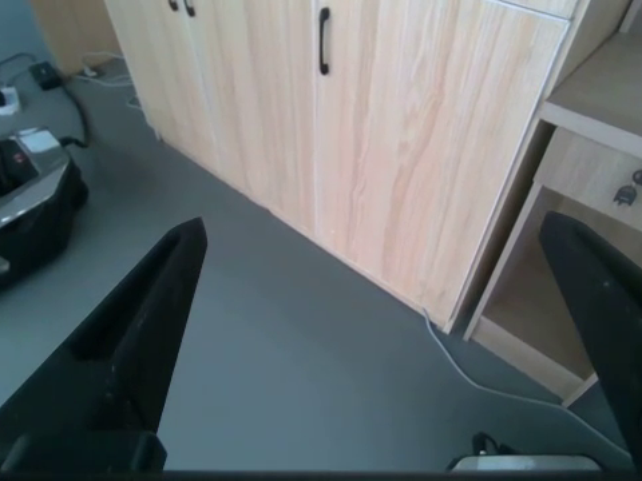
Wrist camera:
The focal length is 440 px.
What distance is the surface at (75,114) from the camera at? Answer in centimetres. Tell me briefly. The camera is separated from the surface at (75,114) by 149.5 cm.
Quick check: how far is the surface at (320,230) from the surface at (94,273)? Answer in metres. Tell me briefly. A string stretched from the surface at (320,230) to the surface at (94,273) would measure 0.579 m.
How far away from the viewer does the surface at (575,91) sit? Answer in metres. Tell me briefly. The surface at (575,91) appears at a camera distance of 0.616 m.
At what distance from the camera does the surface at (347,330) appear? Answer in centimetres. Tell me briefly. The distance from the camera to the surface at (347,330) is 104.8 cm.
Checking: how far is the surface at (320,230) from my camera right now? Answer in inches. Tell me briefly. The distance from the camera to the surface at (320,230) is 43.7 in.
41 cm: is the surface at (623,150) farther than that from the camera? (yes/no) Yes.
